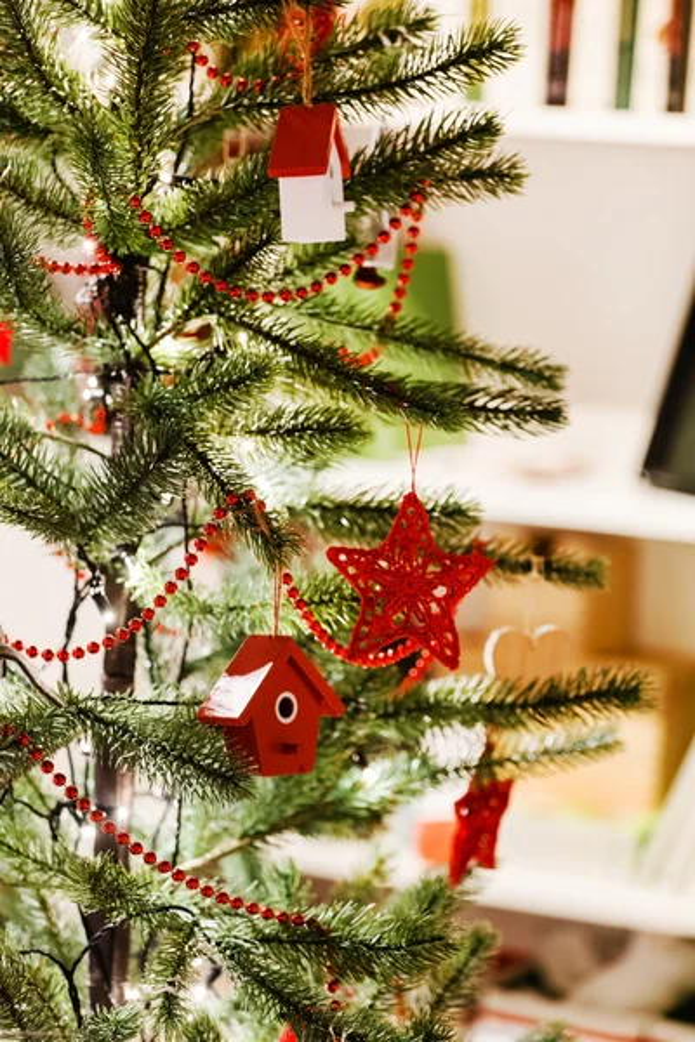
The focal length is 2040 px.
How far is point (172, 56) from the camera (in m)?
1.020
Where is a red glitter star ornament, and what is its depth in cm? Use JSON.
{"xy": [409, 587], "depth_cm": 110.8}
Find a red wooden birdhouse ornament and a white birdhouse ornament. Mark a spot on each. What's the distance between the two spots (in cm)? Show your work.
Red wooden birdhouse ornament: at (271, 705), depth ≈ 104.5 cm
White birdhouse ornament: at (310, 174), depth ≈ 102.1 cm
Offset across the image ≈ 26.9 cm
Depth offset = 104.5 − 102.1 = 2.4 cm
Distance = √(offset across the image² + depth offset²) = √(26.9² + 2.4²) = 27.0 cm
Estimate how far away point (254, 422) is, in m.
1.091
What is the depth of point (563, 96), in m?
1.621
